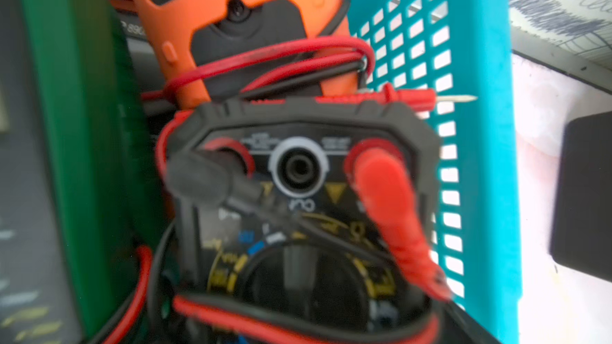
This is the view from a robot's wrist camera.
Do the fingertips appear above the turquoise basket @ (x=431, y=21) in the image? no
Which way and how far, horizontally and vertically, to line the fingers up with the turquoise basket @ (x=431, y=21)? 58 mm to the right; 100 mm up
